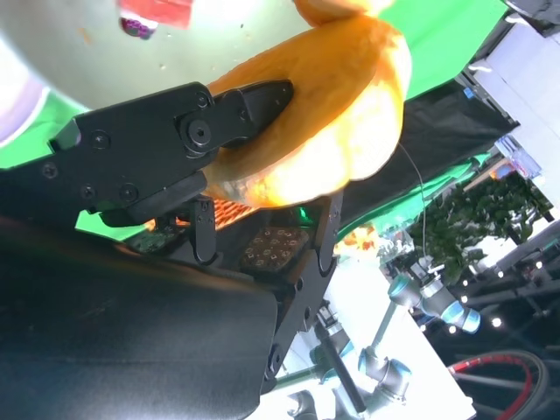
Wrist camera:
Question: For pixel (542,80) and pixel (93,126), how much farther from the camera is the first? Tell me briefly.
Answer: Pixel (542,80) sits 2.04 m further back.

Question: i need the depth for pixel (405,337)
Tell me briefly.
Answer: Pixel (405,337) sits about 1.85 m away.

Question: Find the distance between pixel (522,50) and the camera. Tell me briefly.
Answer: Looks like 2.14 m.

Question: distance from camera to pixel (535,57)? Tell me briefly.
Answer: Depth: 2.09 m.

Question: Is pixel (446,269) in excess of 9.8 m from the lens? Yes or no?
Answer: no

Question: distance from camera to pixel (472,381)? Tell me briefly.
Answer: About 4.93 m.

